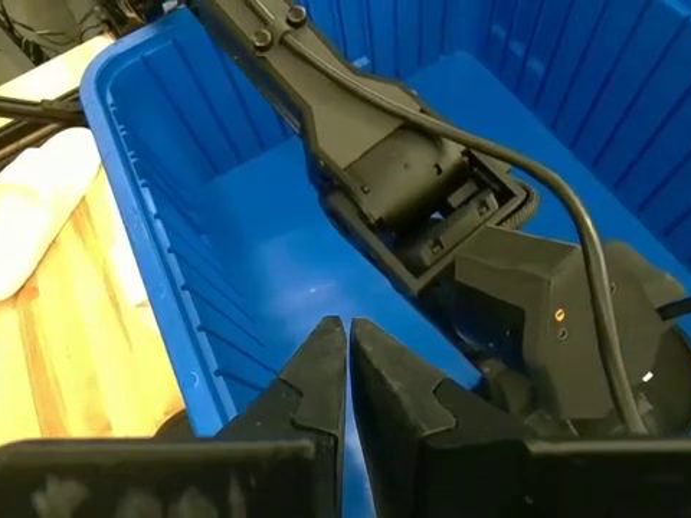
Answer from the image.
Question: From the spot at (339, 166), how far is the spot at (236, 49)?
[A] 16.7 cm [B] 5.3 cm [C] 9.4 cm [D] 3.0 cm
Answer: [C] 9.4 cm

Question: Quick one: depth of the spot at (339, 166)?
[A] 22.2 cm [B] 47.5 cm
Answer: [A] 22.2 cm

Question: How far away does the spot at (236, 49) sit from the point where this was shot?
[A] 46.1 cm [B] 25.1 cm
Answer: [B] 25.1 cm

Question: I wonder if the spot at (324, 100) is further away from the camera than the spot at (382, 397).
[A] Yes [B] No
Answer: [A] Yes

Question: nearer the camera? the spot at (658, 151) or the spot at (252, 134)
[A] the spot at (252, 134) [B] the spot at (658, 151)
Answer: [B] the spot at (658, 151)

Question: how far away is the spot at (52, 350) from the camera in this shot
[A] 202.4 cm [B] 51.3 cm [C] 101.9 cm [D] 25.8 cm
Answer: [B] 51.3 cm

